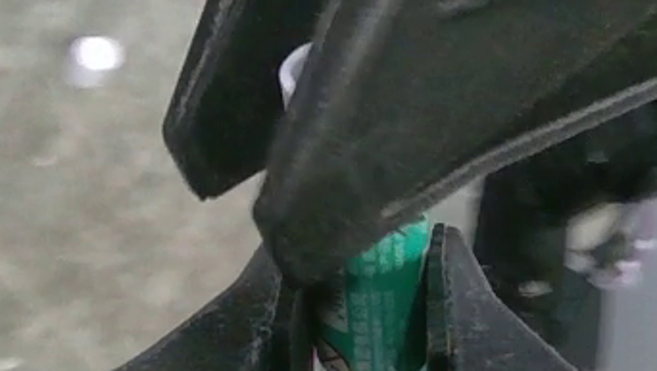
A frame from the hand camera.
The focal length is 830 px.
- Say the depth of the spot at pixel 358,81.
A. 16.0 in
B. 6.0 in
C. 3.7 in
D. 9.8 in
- C. 3.7 in
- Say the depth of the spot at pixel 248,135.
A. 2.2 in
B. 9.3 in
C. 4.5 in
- C. 4.5 in
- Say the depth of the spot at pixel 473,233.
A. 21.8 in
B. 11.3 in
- A. 21.8 in
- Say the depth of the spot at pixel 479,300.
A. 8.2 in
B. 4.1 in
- B. 4.1 in
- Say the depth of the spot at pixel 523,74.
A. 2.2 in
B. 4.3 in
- B. 4.3 in
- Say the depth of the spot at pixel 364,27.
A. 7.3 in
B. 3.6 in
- B. 3.6 in
